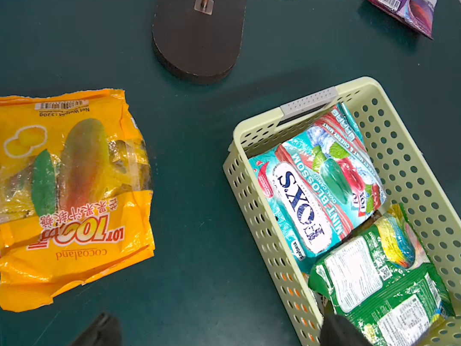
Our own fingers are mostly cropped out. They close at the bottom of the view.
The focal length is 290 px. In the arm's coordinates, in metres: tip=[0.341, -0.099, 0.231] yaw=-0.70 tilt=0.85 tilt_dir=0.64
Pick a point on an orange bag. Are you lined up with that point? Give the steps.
Orange bag: at (63, 195)
Going straight down, the gripper lands at: (166, 297)
Offset right in the picture ≈ -0.101 m
Offset up in the picture ≈ 0.082 m
Picture right, in the arm's axes = (cos(yaw), sin(yaw)) = (cos(-0.70), sin(-0.70)) = (0.765, -0.644)
Picture up, in the arm's axes = (-sin(yaw), cos(yaw)) = (0.644, 0.765)
Move = offset right × picture right + offset up × picture up = -0.101 × (0.765, -0.644) + 0.082 × (0.644, 0.765) = (-0.024, 0.128) m
Goal = tip + move = (0.341, -0.099) + (-0.024, 0.128) = (0.317, 0.029) m
Distance to move = √((-0.024)² + 0.128²) = 0.130 m
Lined up (within 0.02 m)? 0.130 ≥ 0.02, so no
